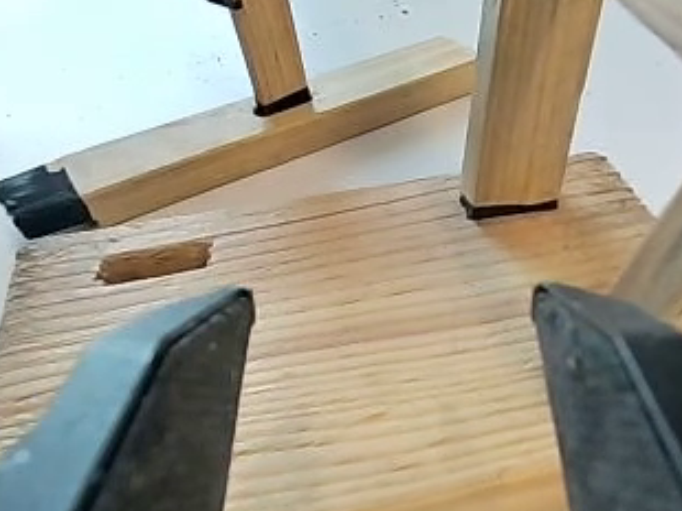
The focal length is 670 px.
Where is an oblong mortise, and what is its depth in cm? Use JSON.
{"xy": [157, 261], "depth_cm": 22.4}
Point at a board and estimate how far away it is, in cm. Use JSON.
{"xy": [397, 435], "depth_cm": 17.2}
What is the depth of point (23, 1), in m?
0.43
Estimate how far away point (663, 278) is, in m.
0.14
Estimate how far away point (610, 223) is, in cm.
22.2
